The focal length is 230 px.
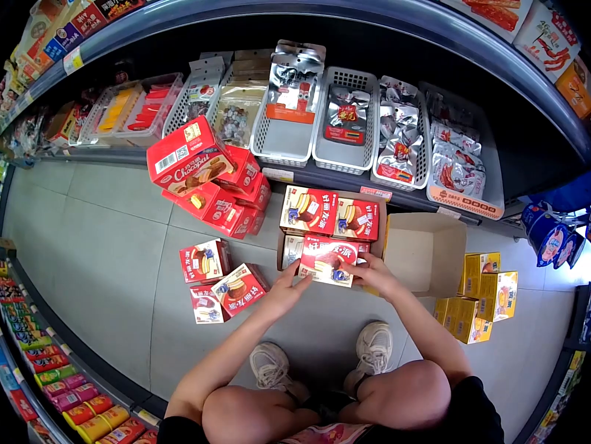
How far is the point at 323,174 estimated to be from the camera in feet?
1.593

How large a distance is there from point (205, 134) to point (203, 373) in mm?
342

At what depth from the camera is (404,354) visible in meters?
0.539

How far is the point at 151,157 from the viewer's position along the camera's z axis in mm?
293

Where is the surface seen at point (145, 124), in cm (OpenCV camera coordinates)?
(-38.4, -25.5, 45.5)

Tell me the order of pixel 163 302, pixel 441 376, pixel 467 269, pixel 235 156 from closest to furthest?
pixel 441 376
pixel 235 156
pixel 467 269
pixel 163 302

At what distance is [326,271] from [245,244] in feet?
0.963

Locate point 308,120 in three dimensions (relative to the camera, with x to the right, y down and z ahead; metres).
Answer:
(0.032, -0.233, 0.491)

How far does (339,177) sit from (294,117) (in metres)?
0.171

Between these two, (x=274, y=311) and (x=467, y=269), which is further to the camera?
(x=467, y=269)

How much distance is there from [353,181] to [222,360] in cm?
42.0

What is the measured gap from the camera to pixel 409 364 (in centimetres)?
23.0

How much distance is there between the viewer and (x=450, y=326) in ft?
1.487

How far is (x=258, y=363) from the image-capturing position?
0.506 meters

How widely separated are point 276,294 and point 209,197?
19.6 cm

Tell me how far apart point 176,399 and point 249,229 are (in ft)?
1.359

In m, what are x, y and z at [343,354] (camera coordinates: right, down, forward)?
(0.138, 0.365, 0.544)

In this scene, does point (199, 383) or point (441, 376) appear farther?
point (199, 383)

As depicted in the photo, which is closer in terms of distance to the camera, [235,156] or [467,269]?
[235,156]

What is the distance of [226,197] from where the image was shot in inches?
16.34

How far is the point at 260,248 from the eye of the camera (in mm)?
645

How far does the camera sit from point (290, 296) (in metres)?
0.341

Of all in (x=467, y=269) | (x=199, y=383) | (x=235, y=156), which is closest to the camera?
(x=199, y=383)
